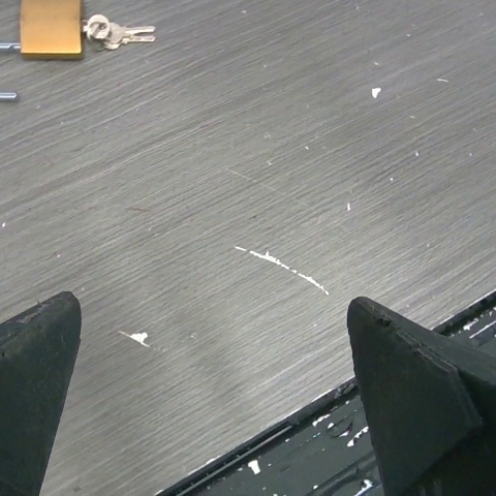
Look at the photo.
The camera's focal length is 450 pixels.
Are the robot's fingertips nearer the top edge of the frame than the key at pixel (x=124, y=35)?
No.

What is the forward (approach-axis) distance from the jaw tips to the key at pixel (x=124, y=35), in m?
0.279 m ahead.

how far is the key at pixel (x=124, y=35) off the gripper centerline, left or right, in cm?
Something like 7.4 cm left.

